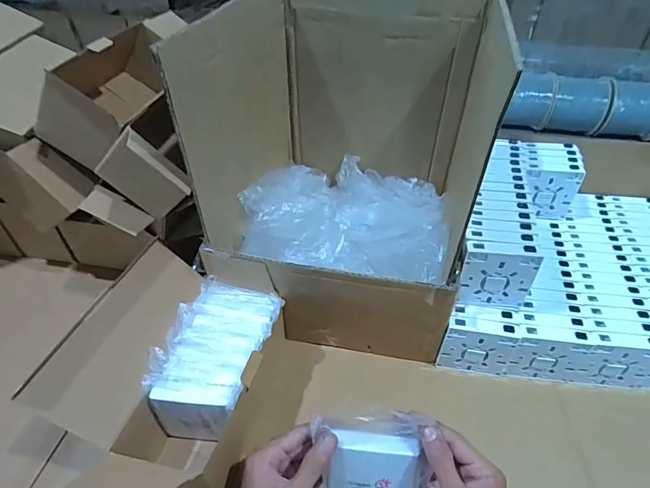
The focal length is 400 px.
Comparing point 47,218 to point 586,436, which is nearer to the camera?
point 586,436

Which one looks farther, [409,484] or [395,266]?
[395,266]

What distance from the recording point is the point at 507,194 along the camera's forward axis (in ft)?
1.75

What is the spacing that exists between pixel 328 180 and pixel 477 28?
32.2cm

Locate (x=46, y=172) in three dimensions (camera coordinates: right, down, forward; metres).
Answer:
(-0.360, -0.091, 0.547)

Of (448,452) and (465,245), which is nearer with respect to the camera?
(448,452)

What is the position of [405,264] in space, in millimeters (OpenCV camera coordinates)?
(102, 26, 503)

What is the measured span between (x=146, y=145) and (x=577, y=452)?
0.59m

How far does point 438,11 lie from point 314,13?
0.17 metres

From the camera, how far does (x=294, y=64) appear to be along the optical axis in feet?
2.00

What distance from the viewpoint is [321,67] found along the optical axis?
1.978 ft

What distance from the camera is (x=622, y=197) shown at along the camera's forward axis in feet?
2.22

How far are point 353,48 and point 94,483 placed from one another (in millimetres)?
621

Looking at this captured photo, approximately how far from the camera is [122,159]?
1.580 feet

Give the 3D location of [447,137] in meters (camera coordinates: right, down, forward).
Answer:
(0.197, -0.168, 0.639)

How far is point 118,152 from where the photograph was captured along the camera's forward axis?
47.7cm

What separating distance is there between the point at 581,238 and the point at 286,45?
0.52 metres

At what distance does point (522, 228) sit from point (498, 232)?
3.4 centimetres

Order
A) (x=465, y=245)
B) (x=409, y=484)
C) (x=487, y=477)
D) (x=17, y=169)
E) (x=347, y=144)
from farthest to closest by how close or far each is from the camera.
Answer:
(x=347, y=144) → (x=17, y=169) → (x=465, y=245) → (x=409, y=484) → (x=487, y=477)

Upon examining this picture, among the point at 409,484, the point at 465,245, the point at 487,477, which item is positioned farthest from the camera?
the point at 465,245

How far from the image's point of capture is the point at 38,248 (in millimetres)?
703

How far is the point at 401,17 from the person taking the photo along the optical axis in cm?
55.1

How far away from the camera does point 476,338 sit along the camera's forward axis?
48.1cm
